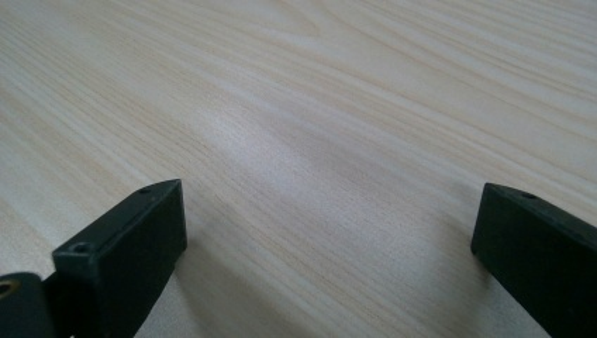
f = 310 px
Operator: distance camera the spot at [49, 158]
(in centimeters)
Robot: 11.2 cm
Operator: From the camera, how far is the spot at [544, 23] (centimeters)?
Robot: 14.7 cm
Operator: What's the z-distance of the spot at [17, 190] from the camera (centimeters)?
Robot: 10.6 cm
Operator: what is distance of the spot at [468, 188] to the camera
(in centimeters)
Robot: 10.7 cm
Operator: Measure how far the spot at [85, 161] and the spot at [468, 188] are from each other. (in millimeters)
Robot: 139 mm
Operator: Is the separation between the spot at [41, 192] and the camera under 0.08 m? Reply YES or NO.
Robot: NO
